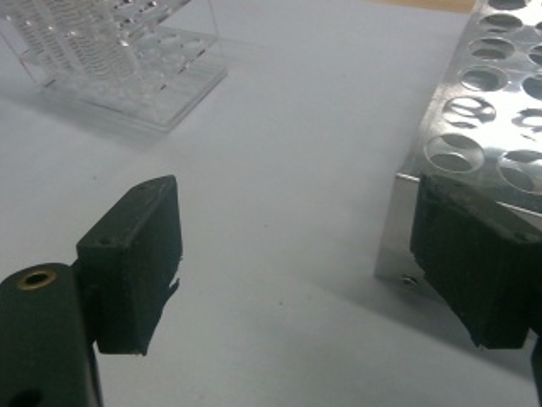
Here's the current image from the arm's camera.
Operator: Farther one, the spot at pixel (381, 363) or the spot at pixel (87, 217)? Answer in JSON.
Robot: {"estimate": "spot at pixel (87, 217)"}
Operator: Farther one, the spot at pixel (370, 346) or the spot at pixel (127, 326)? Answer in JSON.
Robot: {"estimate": "spot at pixel (370, 346)"}
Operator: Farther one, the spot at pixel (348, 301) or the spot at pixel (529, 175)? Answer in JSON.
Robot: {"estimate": "spot at pixel (348, 301)"}
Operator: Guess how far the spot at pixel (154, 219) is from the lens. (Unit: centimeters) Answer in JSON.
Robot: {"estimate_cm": 8.3}
